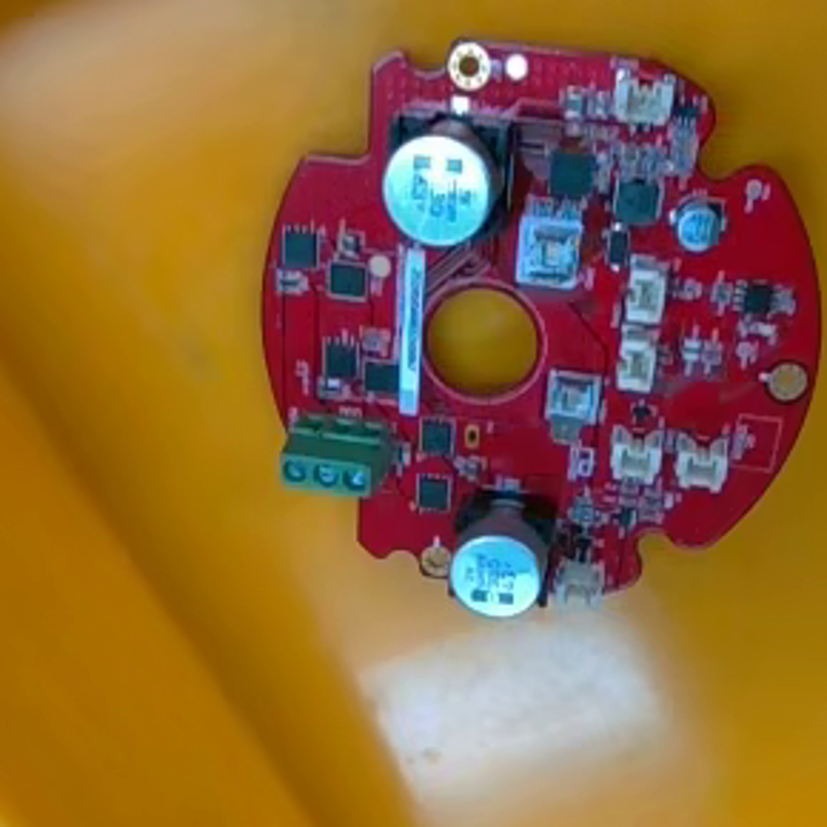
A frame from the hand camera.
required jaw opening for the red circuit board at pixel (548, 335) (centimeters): 9.0
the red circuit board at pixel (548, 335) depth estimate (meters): 0.181
